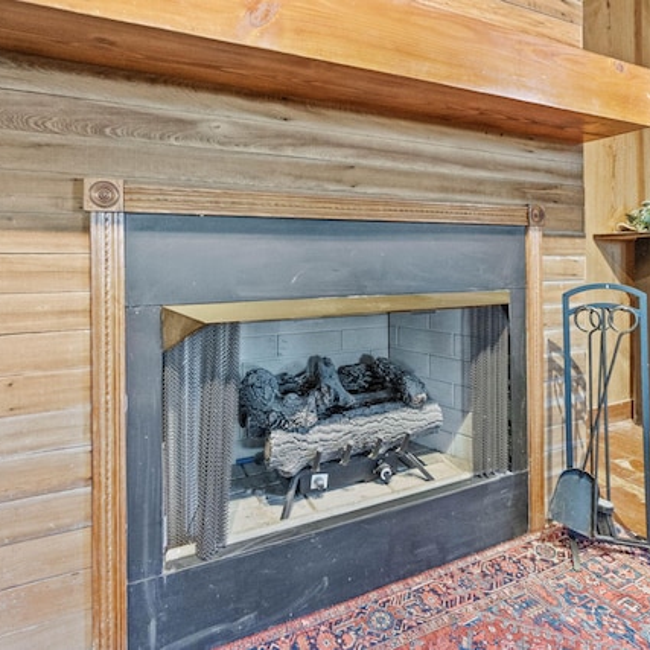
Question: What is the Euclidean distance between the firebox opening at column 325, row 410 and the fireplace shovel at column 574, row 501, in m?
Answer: About 0.71 m

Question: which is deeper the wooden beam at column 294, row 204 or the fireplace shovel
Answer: The fireplace shovel

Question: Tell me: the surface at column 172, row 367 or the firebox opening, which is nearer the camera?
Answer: The surface at column 172, row 367

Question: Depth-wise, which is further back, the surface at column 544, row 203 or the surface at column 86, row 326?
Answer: The surface at column 544, row 203

